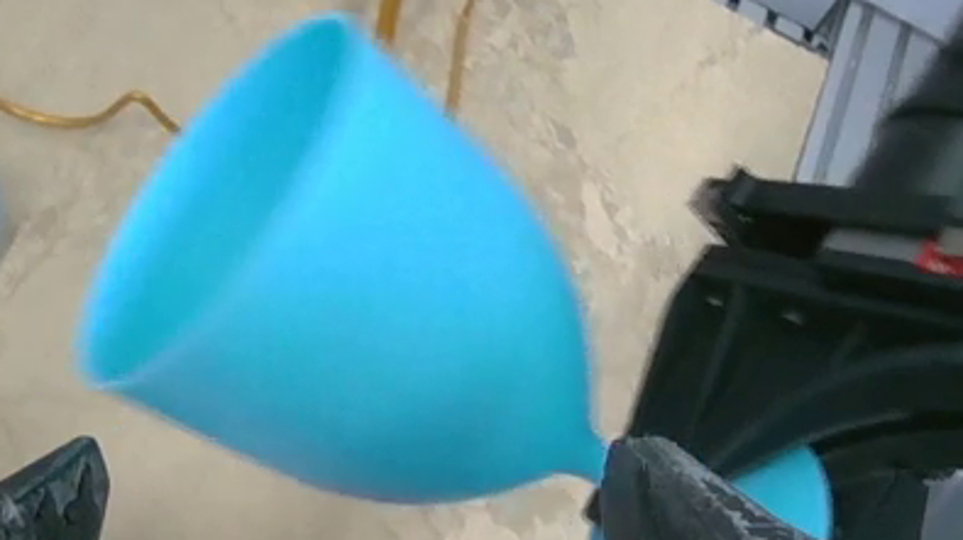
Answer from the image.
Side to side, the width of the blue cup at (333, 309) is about 10.2 centimeters.
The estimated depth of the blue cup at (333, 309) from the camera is 17.6 centimeters.
